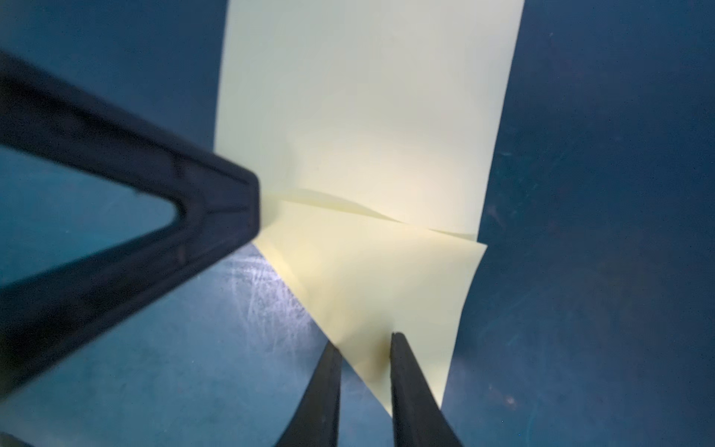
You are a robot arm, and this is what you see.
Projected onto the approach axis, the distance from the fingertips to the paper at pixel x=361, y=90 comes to 1.7 in.
